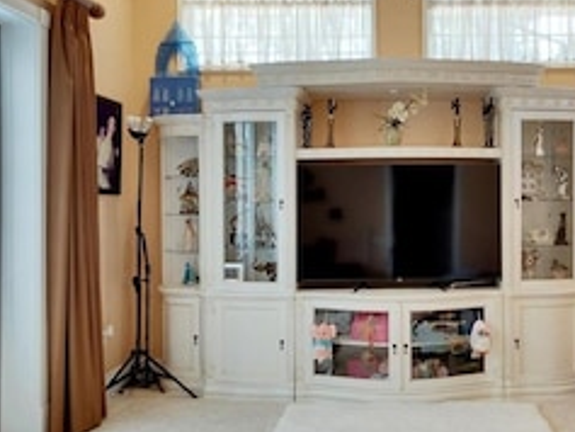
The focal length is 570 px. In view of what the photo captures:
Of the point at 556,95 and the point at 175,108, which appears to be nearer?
the point at 556,95

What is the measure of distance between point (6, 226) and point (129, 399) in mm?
1450

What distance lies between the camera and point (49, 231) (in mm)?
3577

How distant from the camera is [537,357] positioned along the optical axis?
3723mm

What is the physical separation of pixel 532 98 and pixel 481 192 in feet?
2.43

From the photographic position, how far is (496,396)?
12.3 feet

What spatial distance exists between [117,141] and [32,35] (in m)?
1.04

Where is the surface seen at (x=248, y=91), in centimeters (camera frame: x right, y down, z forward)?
(-20, -86, 406)

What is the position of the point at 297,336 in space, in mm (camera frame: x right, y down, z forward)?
(132, 814, 4045)

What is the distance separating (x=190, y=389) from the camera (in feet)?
14.1

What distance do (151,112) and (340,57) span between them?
1490mm

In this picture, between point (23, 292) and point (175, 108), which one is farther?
point (175, 108)

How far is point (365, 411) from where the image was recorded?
3660mm

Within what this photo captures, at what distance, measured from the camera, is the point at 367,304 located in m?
3.85

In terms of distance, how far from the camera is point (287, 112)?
157 inches

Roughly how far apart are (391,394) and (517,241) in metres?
1.34

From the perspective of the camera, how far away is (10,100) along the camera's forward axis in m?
3.54

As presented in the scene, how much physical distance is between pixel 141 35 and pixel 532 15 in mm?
2998

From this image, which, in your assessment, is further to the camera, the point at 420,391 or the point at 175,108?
the point at 175,108

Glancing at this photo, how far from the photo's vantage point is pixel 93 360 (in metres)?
3.75

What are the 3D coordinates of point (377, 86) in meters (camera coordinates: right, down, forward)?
(0.67, -0.92, 3.96)
